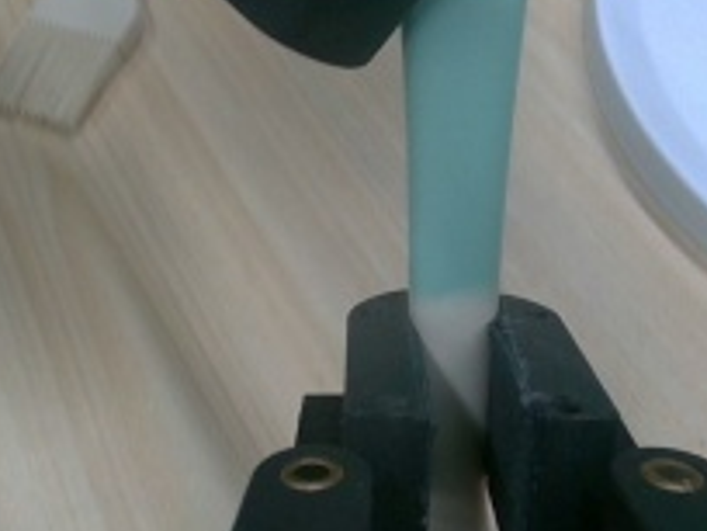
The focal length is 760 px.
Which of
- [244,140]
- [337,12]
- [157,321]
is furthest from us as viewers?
[244,140]

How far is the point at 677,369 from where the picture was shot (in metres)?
0.170

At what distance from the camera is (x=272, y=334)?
180 mm

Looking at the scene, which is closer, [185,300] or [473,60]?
[473,60]

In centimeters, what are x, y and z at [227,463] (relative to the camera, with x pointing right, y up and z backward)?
(-2.8, -4.4, -16.6)

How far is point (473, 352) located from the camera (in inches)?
3.45

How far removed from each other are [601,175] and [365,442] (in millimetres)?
146

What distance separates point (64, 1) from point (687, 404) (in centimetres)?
20.3

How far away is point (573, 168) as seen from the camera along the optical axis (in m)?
0.197

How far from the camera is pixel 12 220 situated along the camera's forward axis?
0.200 meters

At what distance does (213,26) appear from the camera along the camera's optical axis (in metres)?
0.229

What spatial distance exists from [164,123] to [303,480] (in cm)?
16.4

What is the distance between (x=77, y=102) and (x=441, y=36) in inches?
6.42

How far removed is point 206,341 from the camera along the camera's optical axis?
18.0 cm

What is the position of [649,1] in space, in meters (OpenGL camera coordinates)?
(0.083, 0.073, -0.210)

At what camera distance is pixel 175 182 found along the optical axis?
202 mm

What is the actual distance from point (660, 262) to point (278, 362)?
0.096 meters

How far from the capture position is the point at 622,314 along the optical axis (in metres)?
0.177

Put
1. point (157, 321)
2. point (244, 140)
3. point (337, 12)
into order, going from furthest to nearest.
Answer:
point (244, 140), point (157, 321), point (337, 12)

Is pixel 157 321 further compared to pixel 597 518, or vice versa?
pixel 157 321

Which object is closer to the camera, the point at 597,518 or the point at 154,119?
the point at 597,518

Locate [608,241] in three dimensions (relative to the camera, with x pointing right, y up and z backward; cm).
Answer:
(6.4, 0.6, -18.7)

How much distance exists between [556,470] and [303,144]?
14.9cm
